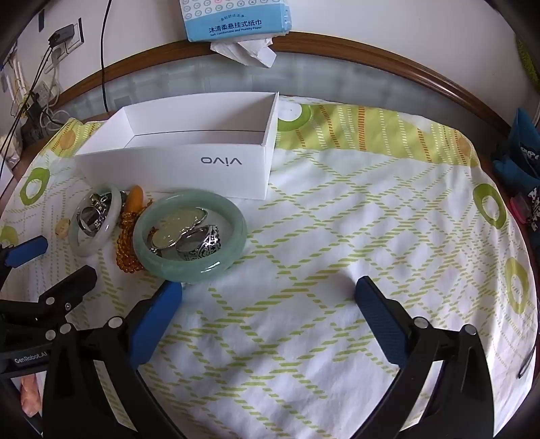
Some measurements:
the spot at pixel (340, 67) z distance from camera: 0.287m
the spot at pixel (271, 127) observed depth: 0.139m
the spot at pixel (276, 96) z-depth: 0.159m
